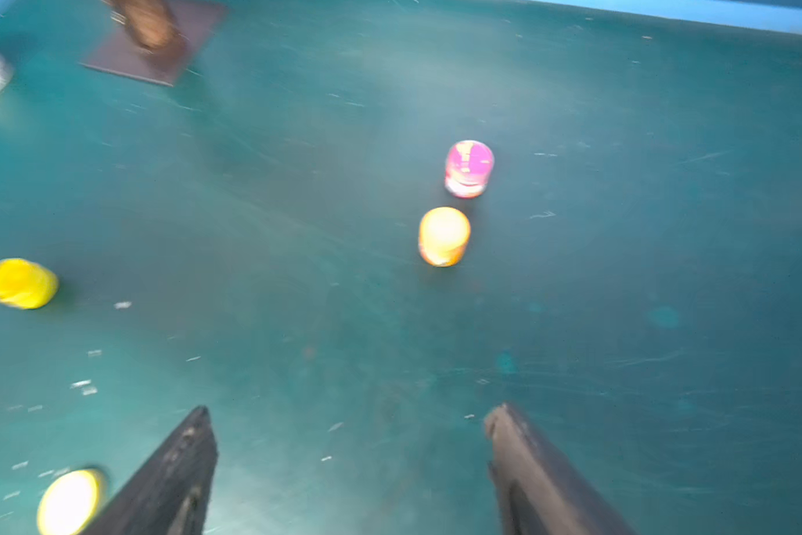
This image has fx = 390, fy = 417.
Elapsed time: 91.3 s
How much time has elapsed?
91.3 s
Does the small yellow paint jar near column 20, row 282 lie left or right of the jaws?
Left
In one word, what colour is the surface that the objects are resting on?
Green
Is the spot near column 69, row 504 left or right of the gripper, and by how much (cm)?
Left 18.7 cm
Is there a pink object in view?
Yes, there is.
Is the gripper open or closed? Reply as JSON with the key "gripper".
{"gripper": "open"}
